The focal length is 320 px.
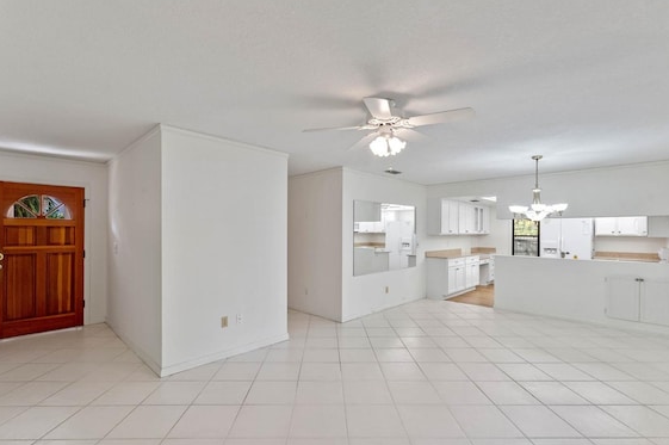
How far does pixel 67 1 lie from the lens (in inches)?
55.5

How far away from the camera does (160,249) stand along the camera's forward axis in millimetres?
3147

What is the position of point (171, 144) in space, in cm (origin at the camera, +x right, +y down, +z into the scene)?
(-164, -78, 318)

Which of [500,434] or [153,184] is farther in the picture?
[153,184]

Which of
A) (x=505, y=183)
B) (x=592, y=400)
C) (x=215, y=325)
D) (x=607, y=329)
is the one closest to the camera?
(x=592, y=400)

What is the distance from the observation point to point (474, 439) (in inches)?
87.6

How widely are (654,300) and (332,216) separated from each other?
4.78 m

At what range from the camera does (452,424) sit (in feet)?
7.86

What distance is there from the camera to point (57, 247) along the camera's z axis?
14.9 feet

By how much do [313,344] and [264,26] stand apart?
3.57 meters

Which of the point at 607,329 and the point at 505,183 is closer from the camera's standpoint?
the point at 607,329

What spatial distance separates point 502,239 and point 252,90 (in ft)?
27.0

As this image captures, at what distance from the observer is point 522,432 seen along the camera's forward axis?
7.56ft

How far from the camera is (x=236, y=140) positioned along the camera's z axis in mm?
3625

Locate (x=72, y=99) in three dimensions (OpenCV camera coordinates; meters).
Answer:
(-2.06, -0.96, 2.48)

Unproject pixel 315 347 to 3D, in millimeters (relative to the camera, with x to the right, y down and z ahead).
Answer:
(-243, 1565, 3958)

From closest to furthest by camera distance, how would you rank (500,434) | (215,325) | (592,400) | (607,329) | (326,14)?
(326,14), (500,434), (592,400), (215,325), (607,329)

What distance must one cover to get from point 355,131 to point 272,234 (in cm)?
170

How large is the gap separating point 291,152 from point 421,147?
5.34 ft

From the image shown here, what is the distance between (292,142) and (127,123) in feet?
5.39

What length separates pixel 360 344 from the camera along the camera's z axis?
161 inches

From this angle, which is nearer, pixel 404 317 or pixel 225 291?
pixel 225 291

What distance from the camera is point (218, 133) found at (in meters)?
3.37
